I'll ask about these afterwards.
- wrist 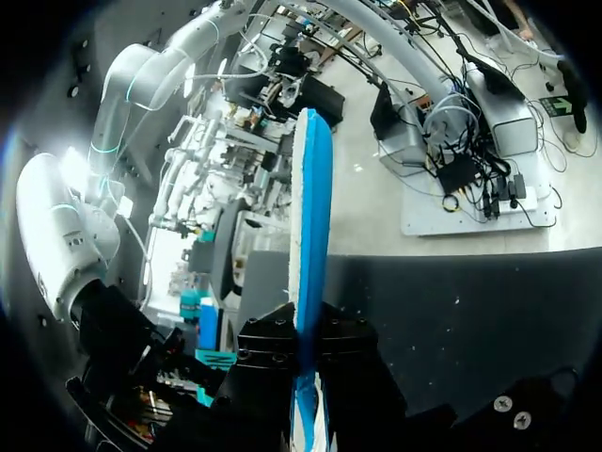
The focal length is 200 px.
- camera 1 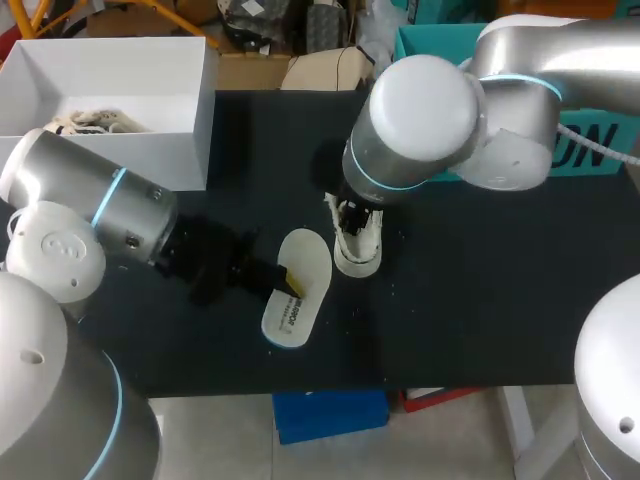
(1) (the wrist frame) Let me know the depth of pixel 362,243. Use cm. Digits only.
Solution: 124
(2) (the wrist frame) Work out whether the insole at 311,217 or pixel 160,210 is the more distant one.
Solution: pixel 160,210
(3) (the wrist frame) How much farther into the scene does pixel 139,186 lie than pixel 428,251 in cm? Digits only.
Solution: 256
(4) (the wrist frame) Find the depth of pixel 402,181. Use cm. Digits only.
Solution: 98
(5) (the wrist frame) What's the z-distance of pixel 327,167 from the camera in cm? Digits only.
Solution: 7
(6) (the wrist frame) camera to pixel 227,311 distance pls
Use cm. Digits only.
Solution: 125
